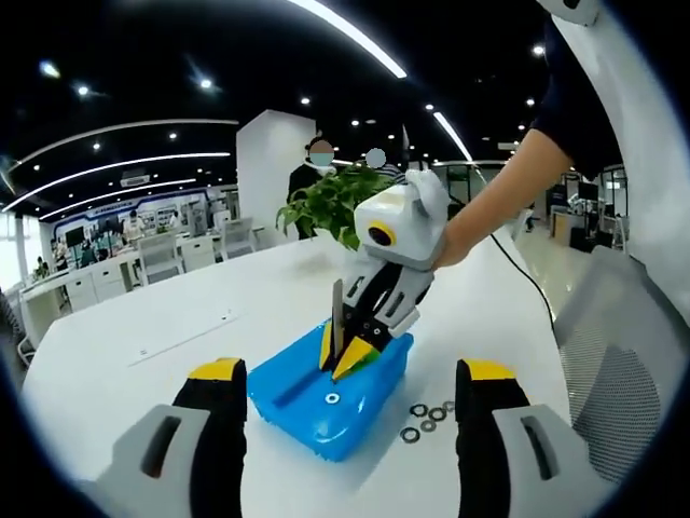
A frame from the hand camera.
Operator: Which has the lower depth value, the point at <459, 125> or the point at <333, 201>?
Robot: the point at <333, 201>
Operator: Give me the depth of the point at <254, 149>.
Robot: approx. 303.1cm
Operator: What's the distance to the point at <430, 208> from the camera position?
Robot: approx. 17.2cm
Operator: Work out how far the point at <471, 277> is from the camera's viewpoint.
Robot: approx. 53.9cm
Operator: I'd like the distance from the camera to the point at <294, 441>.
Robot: approx. 16.3cm
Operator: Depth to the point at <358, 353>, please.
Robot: approx. 18.3cm
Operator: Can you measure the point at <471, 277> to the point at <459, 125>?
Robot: approx. 467.6cm
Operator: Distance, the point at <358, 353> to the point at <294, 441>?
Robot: approx. 11.5cm
